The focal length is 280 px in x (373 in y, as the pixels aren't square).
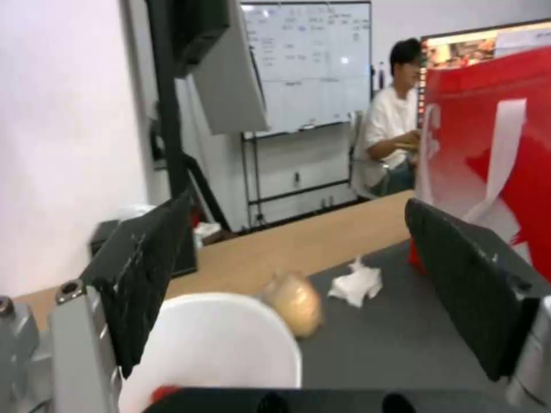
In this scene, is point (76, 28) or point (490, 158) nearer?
point (490, 158)

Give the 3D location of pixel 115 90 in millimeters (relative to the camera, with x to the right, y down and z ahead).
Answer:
(-358, -195, 624)

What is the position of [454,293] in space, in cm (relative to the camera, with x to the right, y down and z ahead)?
(6.0, 2.2, 9.2)

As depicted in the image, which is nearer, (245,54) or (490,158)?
(490,158)

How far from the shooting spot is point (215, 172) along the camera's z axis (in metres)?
3.036

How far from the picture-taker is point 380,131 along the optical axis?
2165 mm

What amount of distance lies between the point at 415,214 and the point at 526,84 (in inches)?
12.69

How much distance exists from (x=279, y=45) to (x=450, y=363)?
2934 millimetres

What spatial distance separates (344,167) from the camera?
12.065 ft

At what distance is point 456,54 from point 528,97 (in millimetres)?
1443

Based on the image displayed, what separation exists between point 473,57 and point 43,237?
185.6 centimetres

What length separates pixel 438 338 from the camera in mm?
392

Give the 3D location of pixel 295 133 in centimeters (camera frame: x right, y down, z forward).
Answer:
(24.0, -64.3, 329.1)

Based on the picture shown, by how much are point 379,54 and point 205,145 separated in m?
2.293

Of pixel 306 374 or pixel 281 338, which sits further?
pixel 306 374

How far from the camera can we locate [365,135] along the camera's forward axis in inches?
87.92

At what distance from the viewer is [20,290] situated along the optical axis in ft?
1.978

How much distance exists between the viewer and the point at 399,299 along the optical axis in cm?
47.6

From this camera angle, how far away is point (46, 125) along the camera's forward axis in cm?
58.4

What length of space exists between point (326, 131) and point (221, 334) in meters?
3.322

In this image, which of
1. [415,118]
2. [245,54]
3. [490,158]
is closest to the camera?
[490,158]

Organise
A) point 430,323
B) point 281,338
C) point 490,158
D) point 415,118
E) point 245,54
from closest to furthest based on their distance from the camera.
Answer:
point 281,338, point 490,158, point 430,323, point 245,54, point 415,118

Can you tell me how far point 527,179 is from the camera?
33.5cm
